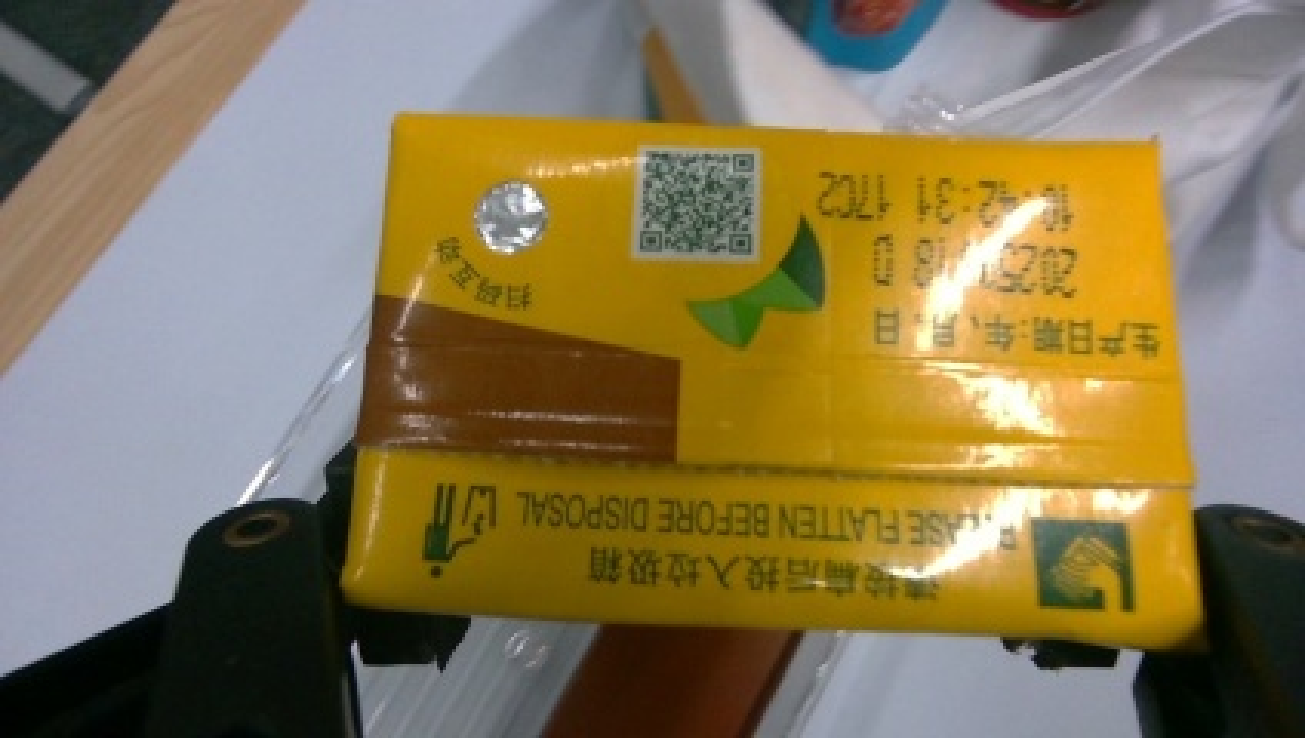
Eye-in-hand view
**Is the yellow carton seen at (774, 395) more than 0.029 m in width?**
yes

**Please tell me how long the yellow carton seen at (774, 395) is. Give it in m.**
approx. 0.083 m

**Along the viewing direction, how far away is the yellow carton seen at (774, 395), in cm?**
approx. 6.8 cm

